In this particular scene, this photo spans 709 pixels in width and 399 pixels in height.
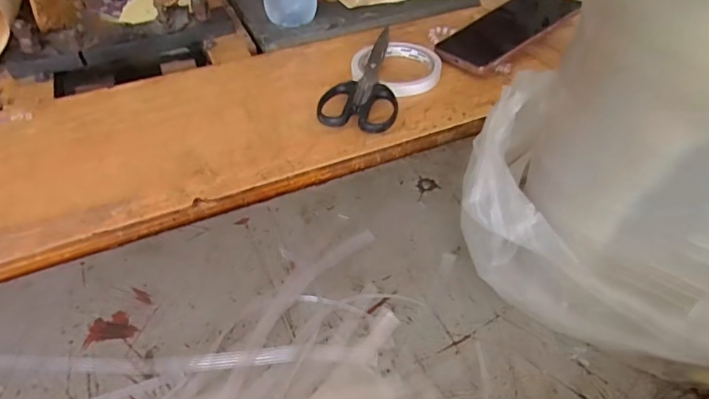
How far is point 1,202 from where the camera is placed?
0.38m

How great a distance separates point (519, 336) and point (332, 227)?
0.512ft

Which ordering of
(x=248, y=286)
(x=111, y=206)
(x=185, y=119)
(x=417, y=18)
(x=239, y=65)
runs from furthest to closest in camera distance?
(x=417, y=18) > (x=239, y=65) > (x=185, y=119) > (x=111, y=206) > (x=248, y=286)

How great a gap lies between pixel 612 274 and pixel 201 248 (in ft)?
0.91

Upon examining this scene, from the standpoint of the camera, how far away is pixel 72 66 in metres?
0.53

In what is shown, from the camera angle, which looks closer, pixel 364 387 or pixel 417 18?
pixel 364 387

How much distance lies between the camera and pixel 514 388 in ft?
0.91

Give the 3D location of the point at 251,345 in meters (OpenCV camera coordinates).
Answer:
(-0.065, 0.092, 0.295)

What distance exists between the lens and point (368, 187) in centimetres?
39.9

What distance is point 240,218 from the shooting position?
37.9 centimetres

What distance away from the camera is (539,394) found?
274 mm

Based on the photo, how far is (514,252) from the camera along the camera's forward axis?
0.31 m

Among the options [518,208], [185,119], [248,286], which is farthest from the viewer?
[185,119]

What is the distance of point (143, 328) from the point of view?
0.31 m

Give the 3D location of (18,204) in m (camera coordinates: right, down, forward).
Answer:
(-0.271, 0.004, 0.377)

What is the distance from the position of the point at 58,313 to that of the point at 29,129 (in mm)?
229

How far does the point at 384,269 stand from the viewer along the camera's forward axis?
1.113ft

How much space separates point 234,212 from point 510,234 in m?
0.22

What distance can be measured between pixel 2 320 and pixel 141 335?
0.10 meters

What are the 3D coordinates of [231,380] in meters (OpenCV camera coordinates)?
(-0.072, 0.106, 0.275)

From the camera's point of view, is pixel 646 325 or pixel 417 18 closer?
pixel 646 325

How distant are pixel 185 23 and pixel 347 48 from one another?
0.655 ft

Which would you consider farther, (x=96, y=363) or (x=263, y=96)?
(x=263, y=96)
